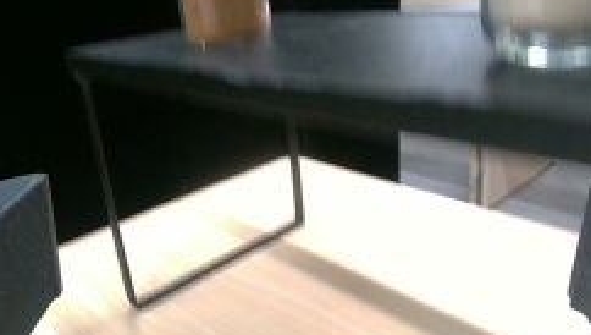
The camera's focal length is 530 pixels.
Of the pair the spot at (330,221) and the spot at (538,18), the one farther out is the spot at (330,221).
A straight line from the spot at (443,301) to the spot at (235,275) would be 0.175 m long.
The direct distance between the spot at (257,289) and the spot at (279,275) works out to 0.026 m.
The distance between the lens and the spot at (186,316) is 0.423 m.
The spot at (443,301) has a depth from the camera of 0.422 m.
The camera depth at the spot at (279,275) is 0.469 m.
The distance between the lens and the spot at (257,289) is 0.453 m.
The image puts the spot at (235,275) at a depth of 0.473 m.
